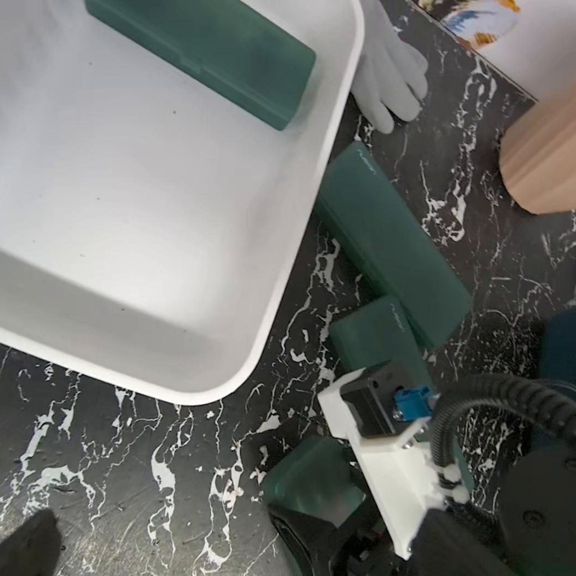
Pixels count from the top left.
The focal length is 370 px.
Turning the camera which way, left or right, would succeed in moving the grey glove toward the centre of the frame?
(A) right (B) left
A
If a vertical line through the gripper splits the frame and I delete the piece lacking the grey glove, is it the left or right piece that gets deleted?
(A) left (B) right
A
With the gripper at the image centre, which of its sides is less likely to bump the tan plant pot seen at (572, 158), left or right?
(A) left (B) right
A
